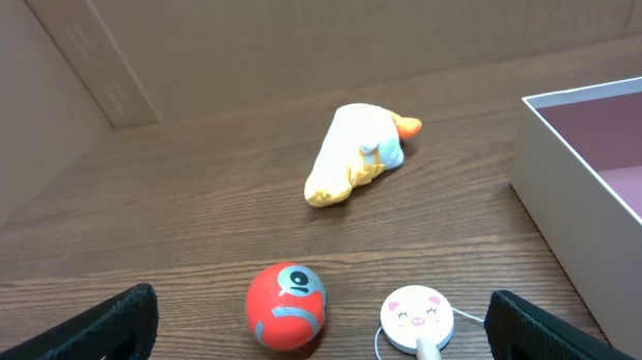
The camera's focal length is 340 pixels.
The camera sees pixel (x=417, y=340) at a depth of 22.1 cm.
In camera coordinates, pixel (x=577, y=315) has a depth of 22.0 cm.
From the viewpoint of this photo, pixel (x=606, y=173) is 30.3 cm away.
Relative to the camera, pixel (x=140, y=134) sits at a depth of 65.0 cm.
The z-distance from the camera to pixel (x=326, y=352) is 24.0 cm.
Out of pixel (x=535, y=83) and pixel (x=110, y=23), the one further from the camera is pixel (x=110, y=23).
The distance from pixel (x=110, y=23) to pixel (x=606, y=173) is 71.0 cm.
